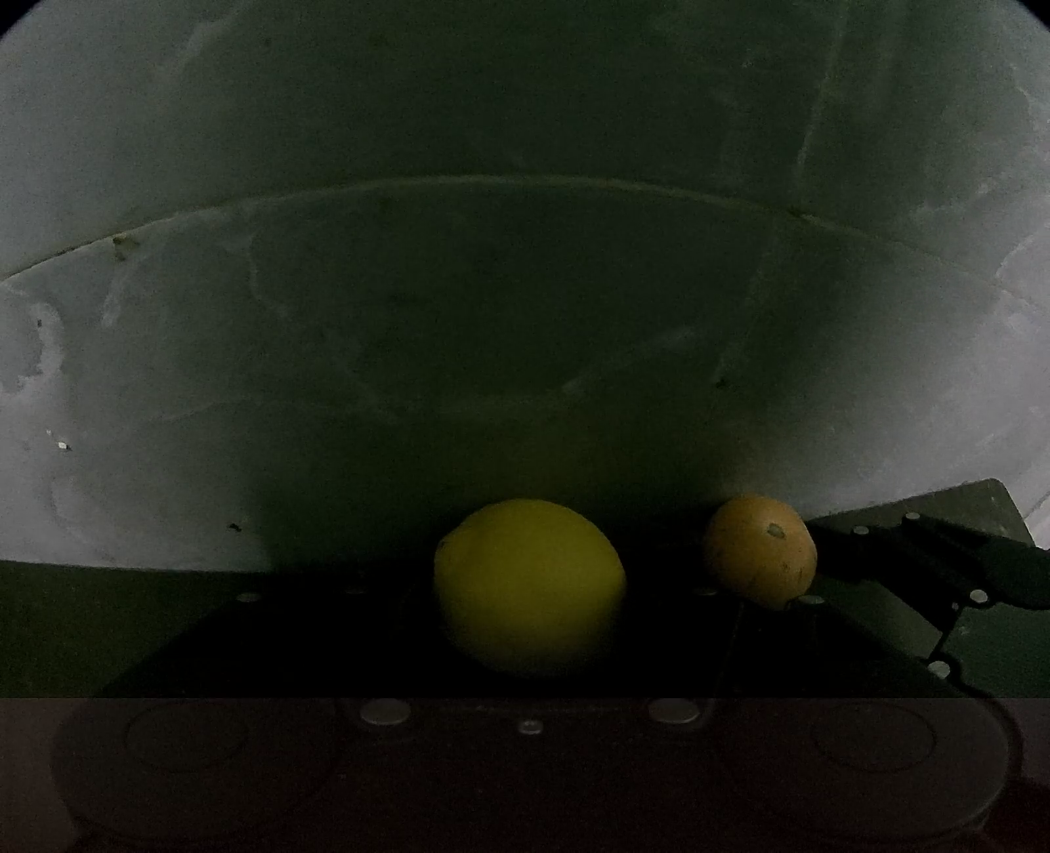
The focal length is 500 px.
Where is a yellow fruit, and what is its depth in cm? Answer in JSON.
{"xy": [530, 584], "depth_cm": 11.2}
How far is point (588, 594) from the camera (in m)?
0.114
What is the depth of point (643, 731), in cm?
5.4
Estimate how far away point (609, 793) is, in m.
0.045
